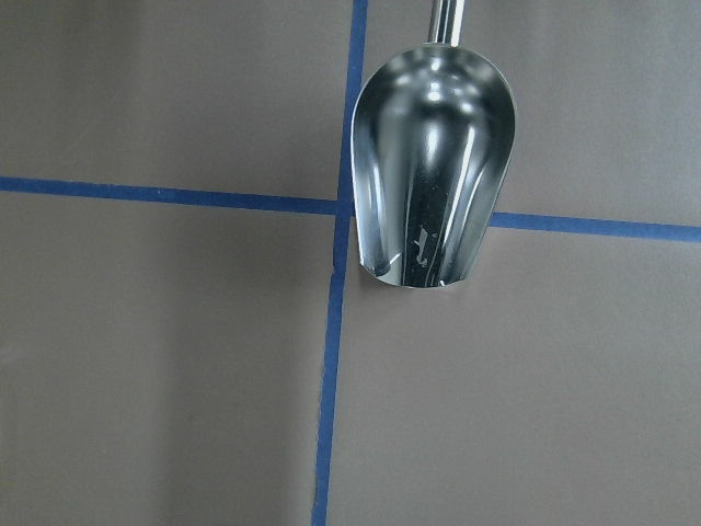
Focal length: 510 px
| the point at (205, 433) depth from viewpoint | 35 cm |
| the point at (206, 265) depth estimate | 35 cm |
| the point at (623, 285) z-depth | 34 cm |
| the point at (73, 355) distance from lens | 35 cm |
